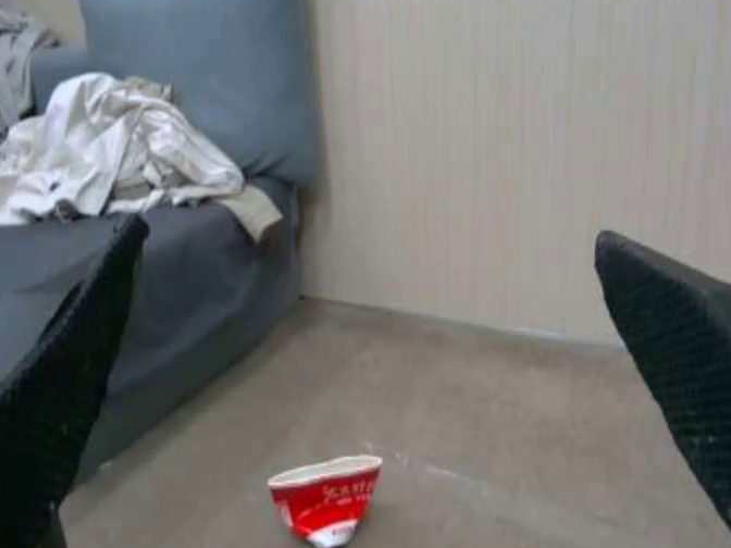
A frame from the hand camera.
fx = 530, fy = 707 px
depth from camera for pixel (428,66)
Its depth is about 44.2 inches.

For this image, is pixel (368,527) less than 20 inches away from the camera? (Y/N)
N

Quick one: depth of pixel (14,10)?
Depth: 63.5 inches.

